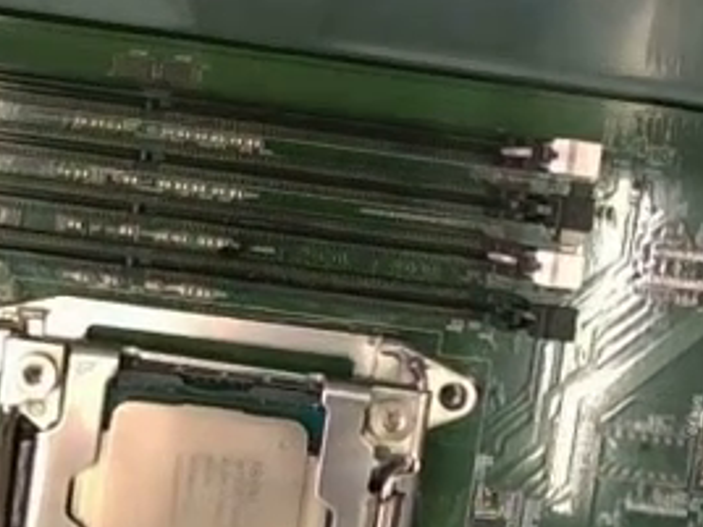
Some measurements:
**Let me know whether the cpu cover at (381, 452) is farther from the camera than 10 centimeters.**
yes

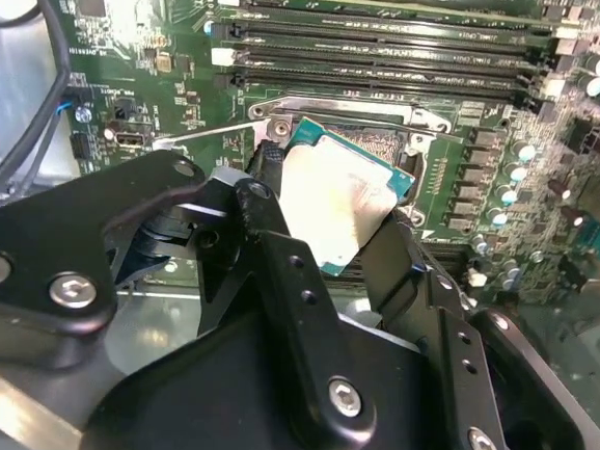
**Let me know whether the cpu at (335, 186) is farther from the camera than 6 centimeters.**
yes

